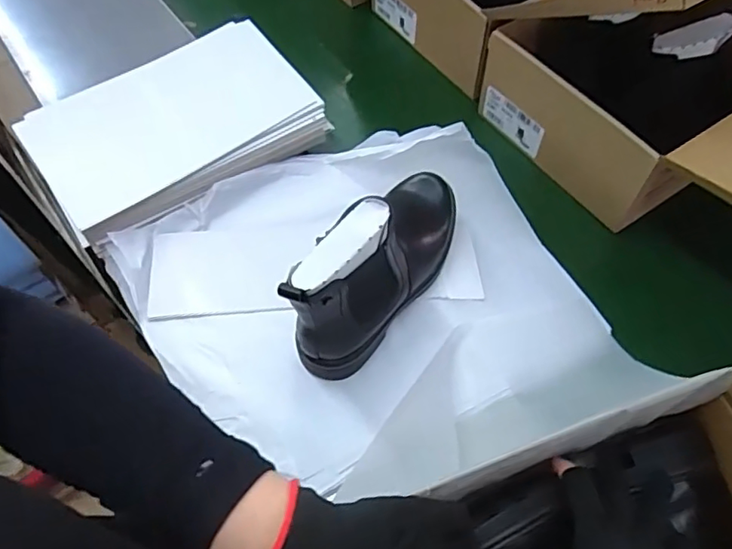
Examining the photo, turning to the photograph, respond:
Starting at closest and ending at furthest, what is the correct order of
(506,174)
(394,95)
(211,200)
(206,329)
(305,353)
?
(305,353)
(206,329)
(211,200)
(506,174)
(394,95)

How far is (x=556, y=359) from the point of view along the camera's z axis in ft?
1.873

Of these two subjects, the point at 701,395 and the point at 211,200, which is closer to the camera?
the point at 701,395

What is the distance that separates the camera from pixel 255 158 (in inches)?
25.65

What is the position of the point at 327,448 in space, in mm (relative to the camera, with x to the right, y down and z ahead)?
(-35, 156, 506)

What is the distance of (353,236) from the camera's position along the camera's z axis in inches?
17.39

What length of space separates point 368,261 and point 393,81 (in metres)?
0.520

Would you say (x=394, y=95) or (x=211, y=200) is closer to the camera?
(x=211, y=200)

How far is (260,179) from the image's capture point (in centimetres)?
66.0

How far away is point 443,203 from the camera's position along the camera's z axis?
607 mm

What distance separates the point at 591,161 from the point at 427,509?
1.527 ft

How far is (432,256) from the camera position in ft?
1.957

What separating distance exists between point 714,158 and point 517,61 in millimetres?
240

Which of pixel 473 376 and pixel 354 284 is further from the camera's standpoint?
pixel 473 376

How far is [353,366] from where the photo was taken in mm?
538

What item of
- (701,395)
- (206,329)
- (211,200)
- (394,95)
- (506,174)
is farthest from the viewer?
(394,95)

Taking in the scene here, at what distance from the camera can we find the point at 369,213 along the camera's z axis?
455 millimetres

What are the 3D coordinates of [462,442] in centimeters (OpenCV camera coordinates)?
(8.8, 15.3, 51.4)

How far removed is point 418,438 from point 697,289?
1.253 feet

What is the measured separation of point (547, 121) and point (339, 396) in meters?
0.411

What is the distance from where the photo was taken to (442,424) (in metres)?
0.520

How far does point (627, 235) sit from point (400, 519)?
494 mm

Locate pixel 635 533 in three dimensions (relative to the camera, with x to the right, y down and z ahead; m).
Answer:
(0.172, 0.165, 0.359)
